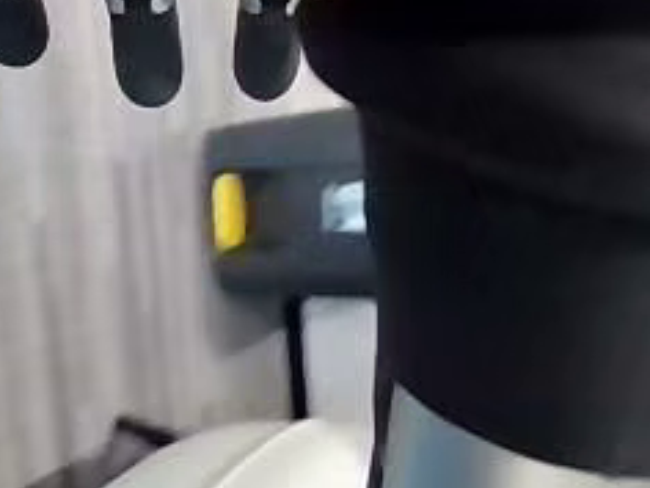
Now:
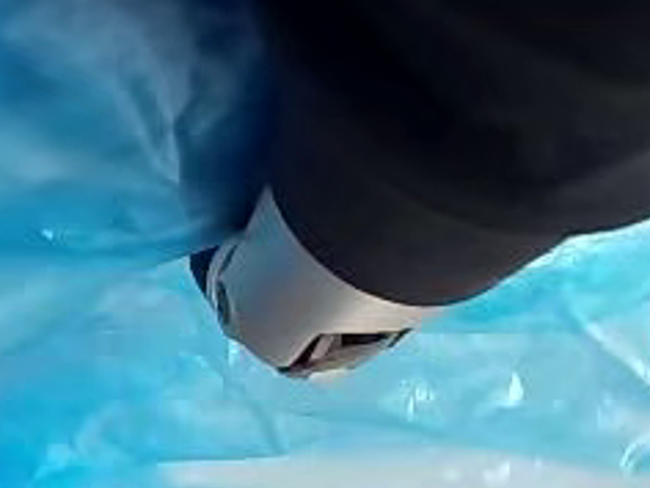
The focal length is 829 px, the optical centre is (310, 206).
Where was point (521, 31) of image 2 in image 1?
on the gripper
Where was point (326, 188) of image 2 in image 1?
on the gripper
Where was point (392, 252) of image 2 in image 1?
on the gripper
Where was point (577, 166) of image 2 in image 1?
on the gripper
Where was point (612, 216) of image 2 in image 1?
on the gripper
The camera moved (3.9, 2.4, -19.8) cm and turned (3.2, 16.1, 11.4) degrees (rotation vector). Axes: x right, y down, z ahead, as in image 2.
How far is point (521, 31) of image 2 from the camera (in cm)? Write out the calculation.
In image 1: it moves with the camera, so can't triangulate
Depth by eye ≈ 6.6 cm
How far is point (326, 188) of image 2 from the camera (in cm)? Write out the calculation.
In image 1: it moves with the camera, so can't triangulate
Depth by eye ≈ 9.2 cm
